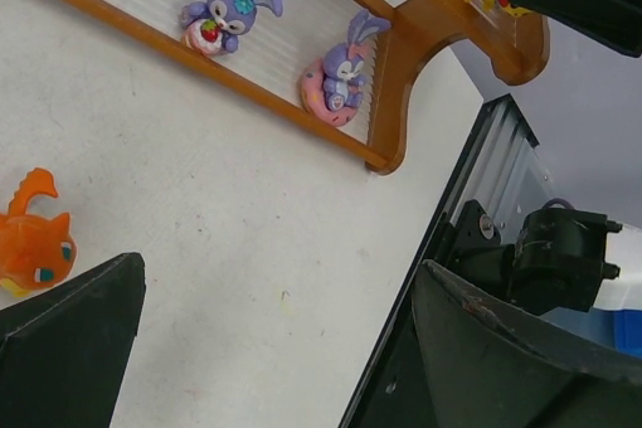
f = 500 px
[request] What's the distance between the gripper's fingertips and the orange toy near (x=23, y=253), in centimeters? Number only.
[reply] 14.5
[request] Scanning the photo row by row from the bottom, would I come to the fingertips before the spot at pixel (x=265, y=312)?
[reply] no
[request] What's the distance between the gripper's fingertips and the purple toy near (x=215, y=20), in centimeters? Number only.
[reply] 26.6
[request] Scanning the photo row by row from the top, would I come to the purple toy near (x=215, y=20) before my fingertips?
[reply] yes
